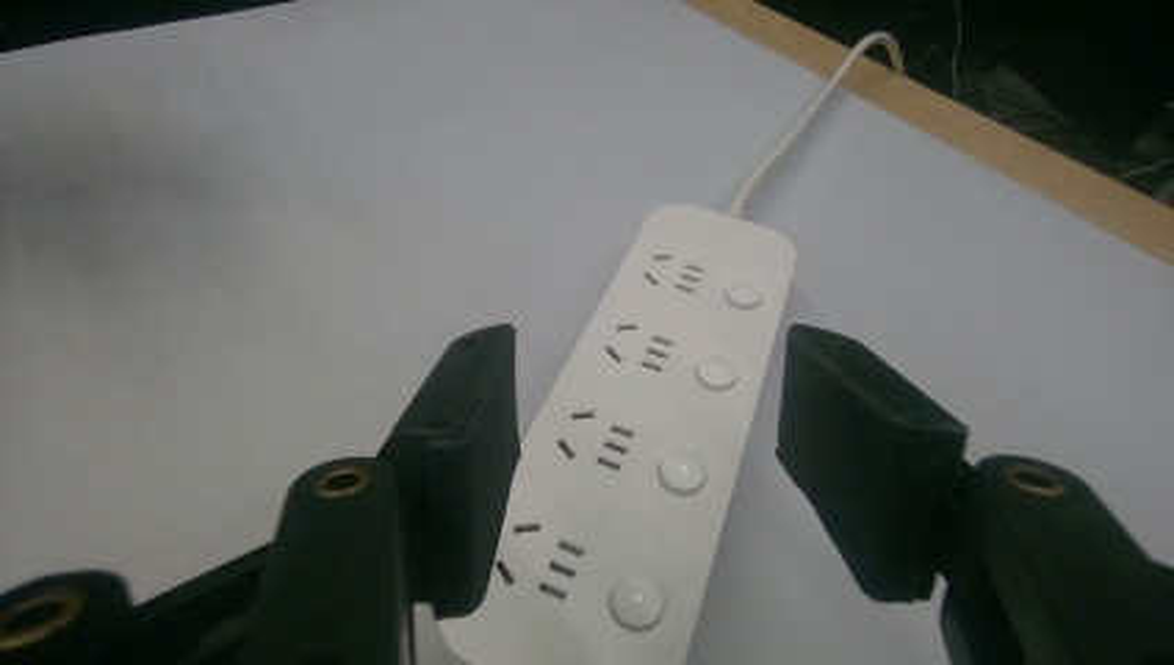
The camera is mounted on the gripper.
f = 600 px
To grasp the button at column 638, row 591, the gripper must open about 1.4 cm.
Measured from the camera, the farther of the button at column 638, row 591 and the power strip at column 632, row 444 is the power strip.
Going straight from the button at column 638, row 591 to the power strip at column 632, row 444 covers 4.6 cm.
